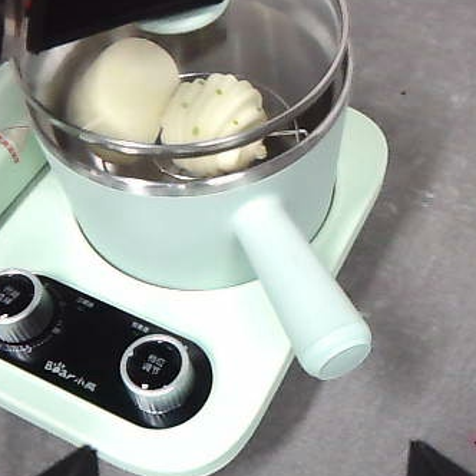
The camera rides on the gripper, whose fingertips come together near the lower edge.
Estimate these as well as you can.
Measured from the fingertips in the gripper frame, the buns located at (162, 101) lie 1.8 inches to the left, 2.1 inches up and 9.6 inches forward.
